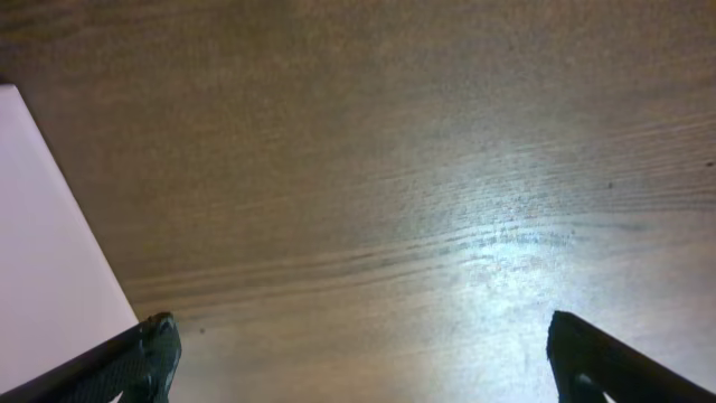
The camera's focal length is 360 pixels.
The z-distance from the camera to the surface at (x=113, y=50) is 6.7 inches.
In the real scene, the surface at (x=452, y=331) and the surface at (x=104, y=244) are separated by 9.1 inches, point to point.
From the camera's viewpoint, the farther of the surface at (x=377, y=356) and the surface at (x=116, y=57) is the surface at (x=377, y=356).
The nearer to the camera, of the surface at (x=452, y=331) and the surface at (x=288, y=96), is the surface at (x=288, y=96).
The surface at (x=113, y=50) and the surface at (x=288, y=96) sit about 3.3 inches from each other.
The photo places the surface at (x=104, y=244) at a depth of 8.3 inches.
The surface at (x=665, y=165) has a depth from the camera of 8.4 inches.
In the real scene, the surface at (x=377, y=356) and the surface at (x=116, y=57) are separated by 9.5 inches, point to point.
